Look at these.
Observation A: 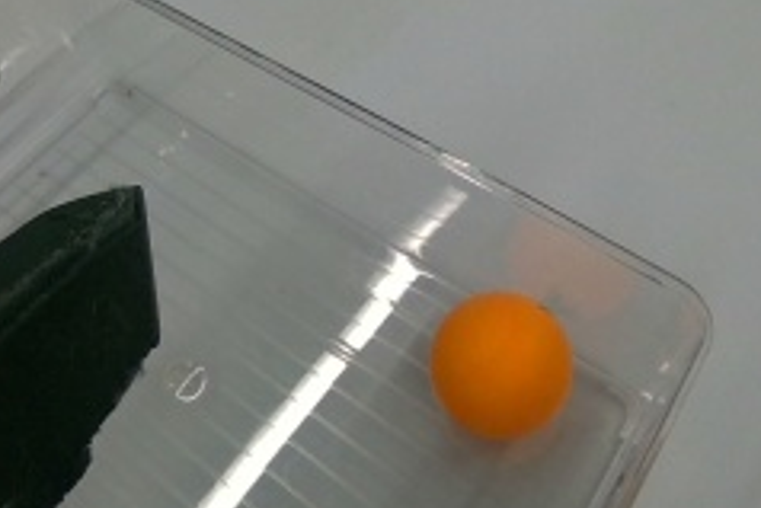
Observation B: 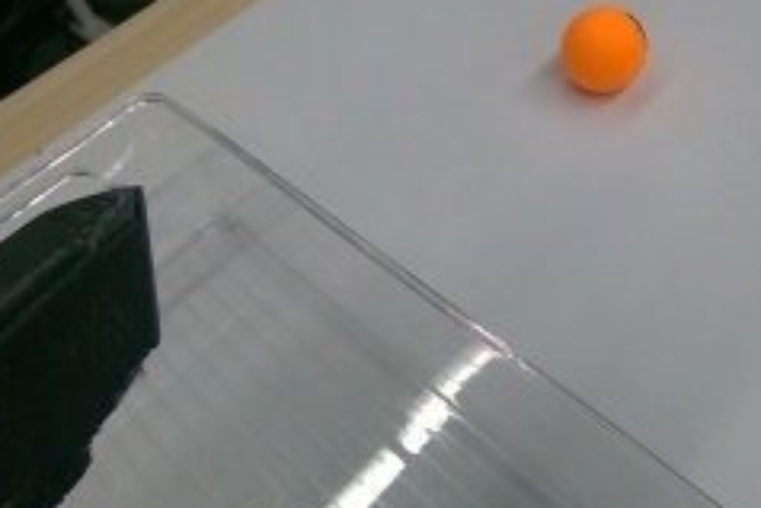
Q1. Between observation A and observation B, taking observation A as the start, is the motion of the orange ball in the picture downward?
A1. no

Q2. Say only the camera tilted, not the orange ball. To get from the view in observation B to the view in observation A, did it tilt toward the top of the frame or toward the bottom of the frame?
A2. toward the top of the frame

